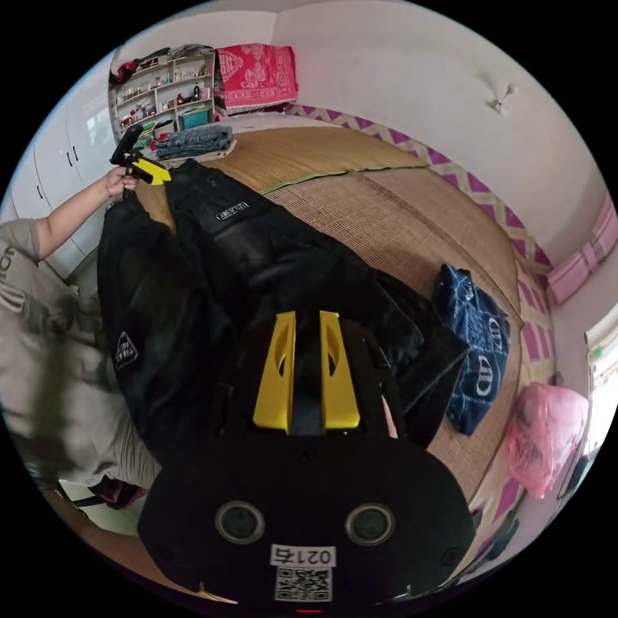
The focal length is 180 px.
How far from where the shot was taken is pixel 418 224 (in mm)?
650

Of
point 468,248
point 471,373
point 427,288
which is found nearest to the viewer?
point 471,373

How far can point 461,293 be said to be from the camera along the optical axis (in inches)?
16.12

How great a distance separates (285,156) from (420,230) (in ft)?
2.68

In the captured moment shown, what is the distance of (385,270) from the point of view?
0.48 m

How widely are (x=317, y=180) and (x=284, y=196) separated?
0.719 feet

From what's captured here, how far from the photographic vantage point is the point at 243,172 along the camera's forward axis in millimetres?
651

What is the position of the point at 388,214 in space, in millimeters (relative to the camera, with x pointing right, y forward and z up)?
(316, 633, 415)

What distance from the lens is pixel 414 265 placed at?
1.698 ft

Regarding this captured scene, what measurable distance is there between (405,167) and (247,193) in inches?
55.86

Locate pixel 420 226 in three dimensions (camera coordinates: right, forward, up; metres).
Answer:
(0.466, 0.642, 0.386)

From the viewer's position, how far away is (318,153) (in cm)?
87.5

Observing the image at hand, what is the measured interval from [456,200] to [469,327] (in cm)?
139.1

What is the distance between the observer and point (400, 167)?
104.3cm

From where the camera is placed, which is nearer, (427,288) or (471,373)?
(471,373)

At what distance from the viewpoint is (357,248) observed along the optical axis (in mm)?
503

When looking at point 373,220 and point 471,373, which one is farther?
point 373,220

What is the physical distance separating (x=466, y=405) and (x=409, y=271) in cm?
40.1

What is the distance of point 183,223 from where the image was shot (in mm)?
439

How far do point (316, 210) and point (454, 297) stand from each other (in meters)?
0.50

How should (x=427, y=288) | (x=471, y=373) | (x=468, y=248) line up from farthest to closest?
(x=468, y=248) > (x=427, y=288) > (x=471, y=373)

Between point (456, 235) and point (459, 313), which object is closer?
point (459, 313)

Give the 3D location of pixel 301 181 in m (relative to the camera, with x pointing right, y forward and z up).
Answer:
(-0.035, 0.650, 0.572)
